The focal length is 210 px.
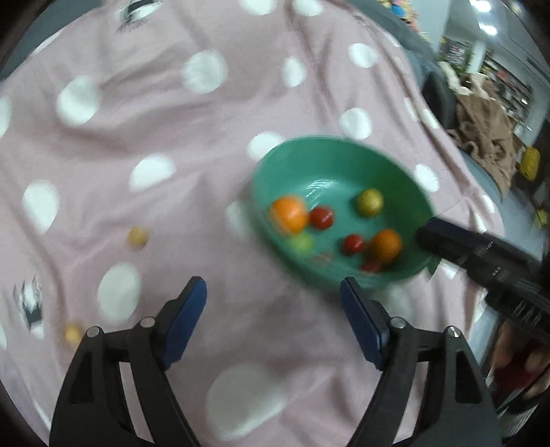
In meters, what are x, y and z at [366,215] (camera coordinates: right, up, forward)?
(0.124, 0.013, 0.267)

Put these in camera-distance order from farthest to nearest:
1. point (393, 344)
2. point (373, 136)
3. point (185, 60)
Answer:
1. point (373, 136)
2. point (185, 60)
3. point (393, 344)

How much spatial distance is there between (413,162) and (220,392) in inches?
19.94

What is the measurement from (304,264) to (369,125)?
0.374 meters

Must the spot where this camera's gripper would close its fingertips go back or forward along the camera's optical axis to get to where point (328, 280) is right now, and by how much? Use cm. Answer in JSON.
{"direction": "forward", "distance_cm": 2.2}

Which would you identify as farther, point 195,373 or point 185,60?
point 185,60

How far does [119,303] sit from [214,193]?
0.178m

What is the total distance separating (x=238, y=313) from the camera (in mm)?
185

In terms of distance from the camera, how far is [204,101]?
0.282 metres

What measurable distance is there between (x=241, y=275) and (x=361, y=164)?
222mm

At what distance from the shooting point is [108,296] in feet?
0.601

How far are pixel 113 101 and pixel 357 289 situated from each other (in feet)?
1.141

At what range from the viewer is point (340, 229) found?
0.264 meters

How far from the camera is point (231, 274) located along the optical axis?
0.203 m

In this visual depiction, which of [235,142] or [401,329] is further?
[235,142]

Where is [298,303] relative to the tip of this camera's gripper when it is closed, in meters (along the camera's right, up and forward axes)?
(0.020, -0.032, 0.039)

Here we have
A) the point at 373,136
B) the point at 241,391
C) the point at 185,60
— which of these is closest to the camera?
the point at 241,391

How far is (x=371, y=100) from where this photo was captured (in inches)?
14.57

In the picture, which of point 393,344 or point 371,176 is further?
point 371,176

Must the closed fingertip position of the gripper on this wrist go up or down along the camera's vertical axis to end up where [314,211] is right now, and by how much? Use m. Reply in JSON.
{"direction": "up", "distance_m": 0.050}

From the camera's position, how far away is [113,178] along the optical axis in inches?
9.49

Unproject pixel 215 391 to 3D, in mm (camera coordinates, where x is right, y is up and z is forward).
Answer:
(-51, -143, 134)

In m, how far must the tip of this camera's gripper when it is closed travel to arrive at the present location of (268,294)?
0.059

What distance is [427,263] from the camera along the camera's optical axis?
0.496ft

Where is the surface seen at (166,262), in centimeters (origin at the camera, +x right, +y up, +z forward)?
(-12.7, -4.4, 22.0)

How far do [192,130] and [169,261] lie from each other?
0.688 feet

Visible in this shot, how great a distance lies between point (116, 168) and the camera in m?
0.245
